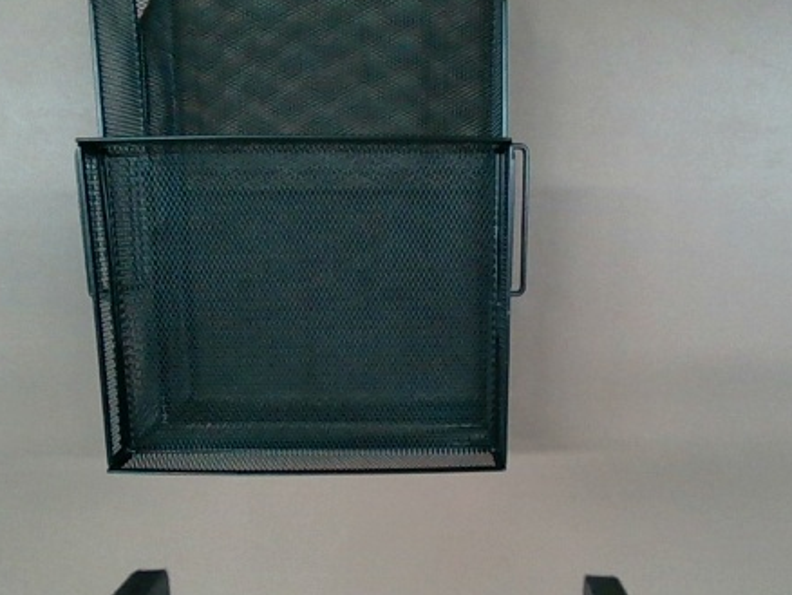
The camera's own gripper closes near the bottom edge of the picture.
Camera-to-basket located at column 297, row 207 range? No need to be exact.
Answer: ~54 centimeters
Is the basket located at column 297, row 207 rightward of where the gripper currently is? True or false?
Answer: false
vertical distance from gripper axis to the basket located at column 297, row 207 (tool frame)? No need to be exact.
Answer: up by 12 centimeters
